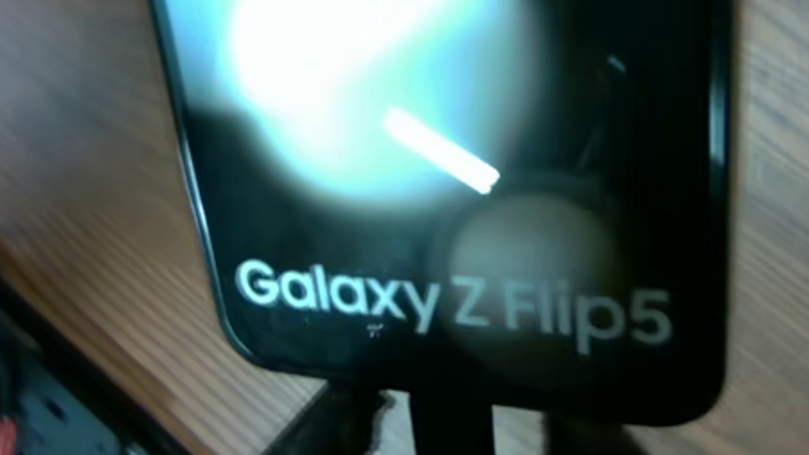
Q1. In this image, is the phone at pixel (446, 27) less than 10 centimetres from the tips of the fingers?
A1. yep

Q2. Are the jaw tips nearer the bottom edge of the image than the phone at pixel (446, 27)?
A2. yep

